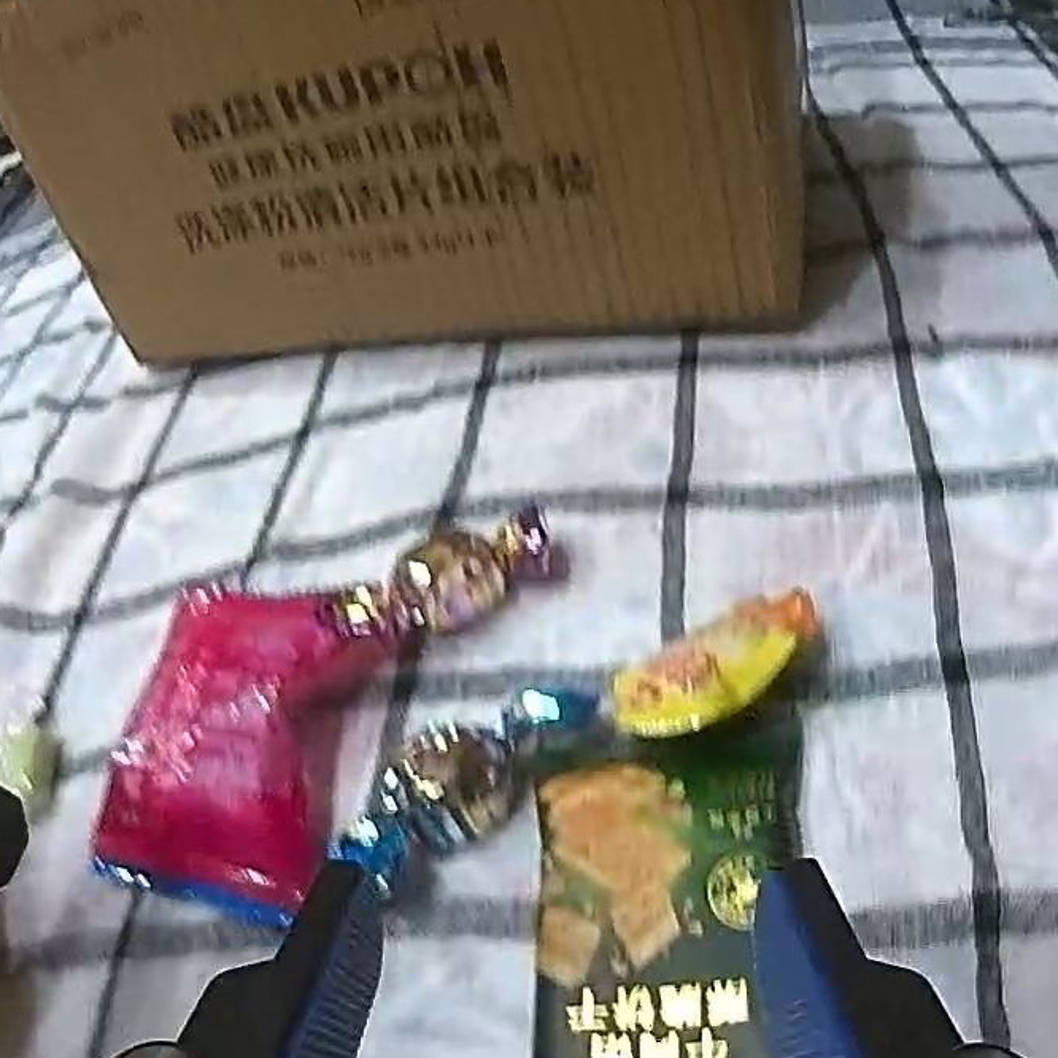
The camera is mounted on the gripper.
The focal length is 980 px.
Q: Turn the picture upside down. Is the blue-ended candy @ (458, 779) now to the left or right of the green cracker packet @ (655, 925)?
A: right
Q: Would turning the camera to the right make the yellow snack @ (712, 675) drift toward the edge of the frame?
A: no
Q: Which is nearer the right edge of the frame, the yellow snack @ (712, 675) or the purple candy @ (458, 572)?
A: the yellow snack
